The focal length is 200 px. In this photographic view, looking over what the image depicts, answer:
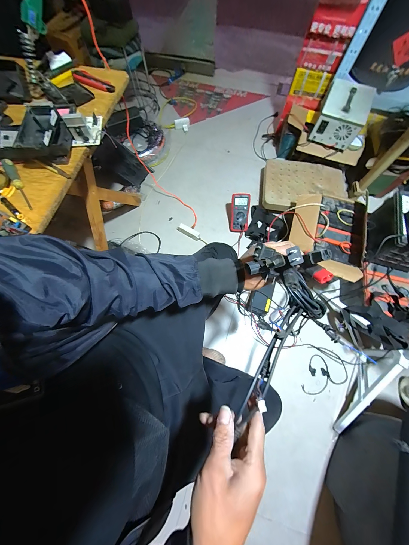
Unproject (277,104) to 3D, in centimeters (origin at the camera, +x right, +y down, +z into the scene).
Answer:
(50.0, -114.6, 133.0)

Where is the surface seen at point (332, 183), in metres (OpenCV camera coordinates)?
(0.660, -0.462, 1.008)

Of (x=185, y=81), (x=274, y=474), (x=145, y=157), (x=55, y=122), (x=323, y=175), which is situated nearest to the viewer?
(x=55, y=122)

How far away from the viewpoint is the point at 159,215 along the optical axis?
107.8 centimetres

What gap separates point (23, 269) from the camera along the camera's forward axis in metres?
0.205

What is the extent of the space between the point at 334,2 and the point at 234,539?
1.524 m

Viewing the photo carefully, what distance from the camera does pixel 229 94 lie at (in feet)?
4.539

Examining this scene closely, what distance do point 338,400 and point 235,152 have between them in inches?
54.17

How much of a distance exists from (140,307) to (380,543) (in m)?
0.796

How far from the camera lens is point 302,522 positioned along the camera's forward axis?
25.26 inches

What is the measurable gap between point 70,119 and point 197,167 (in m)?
0.849

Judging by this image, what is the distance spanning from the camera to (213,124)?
4.327ft

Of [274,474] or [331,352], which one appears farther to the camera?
[331,352]

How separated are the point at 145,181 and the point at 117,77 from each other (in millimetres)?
553

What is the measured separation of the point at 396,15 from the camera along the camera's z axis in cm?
74.3

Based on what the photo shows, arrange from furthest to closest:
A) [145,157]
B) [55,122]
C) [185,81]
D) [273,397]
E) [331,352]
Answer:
1. [185,81]
2. [145,157]
3. [331,352]
4. [273,397]
5. [55,122]

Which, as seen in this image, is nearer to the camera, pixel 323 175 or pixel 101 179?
pixel 323 175

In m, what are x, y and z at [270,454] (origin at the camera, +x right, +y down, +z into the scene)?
(0.242, 0.667, 0.717)

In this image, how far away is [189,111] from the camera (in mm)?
1337

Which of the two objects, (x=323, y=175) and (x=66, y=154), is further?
(x=323, y=175)

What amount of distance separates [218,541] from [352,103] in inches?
54.51

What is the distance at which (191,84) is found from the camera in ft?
4.764

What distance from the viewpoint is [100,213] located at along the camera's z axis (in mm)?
733
